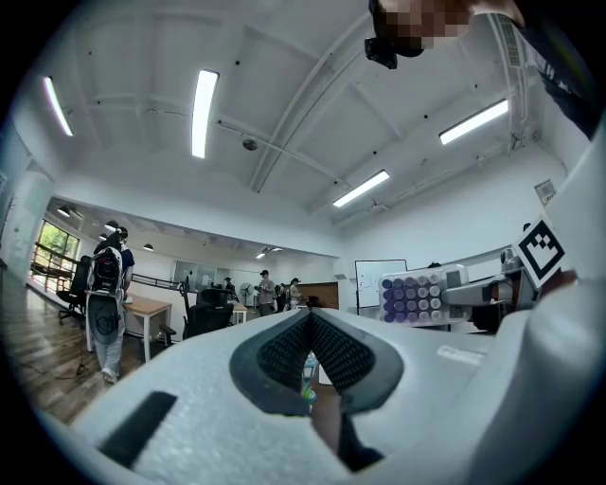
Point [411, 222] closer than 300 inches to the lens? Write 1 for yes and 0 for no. 1
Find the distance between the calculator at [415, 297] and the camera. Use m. 0.186 meters
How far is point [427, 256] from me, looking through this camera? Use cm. 231.0 centimeters
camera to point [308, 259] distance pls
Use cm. 583.7 centimeters
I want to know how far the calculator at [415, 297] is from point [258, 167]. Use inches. 116.6 inches
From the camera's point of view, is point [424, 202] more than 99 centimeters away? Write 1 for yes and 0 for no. 1
